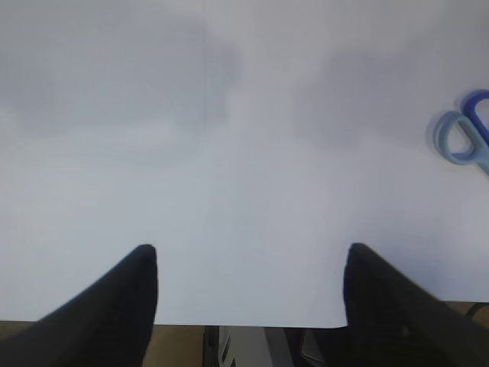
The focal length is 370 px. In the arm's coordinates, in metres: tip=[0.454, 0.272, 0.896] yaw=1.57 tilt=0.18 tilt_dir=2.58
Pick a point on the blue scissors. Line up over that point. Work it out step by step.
Blue scissors: at (467, 120)
Where the gripper would land: (230, 178)
Offset right in the image: about 0.151 m
Offset up in the image: about 0.037 m
Image right, in the arm's axes = (cos(yaw), sin(yaw)) = (cos(1.57), sin(1.57)) = (0.001, 1.000)
Image up, in the arm's axes = (-sin(yaw), cos(yaw)) = (-1.000, 0.001)
Move = offset right * image right + offset up * image up = 0.151 * (0.001, 1.000) + 0.037 * (-1.000, 0.001) = (-0.037, 0.151) m
Goal = tip + move = (0.454, 0.272) + (-0.037, 0.151) = (0.417, 0.423) m
Distance to move = sqrt((-0.037)^2 + 0.151^2) = 0.155 m
Lined up before moving (within 0.02 m)? 0.155 >= 0.02, so no
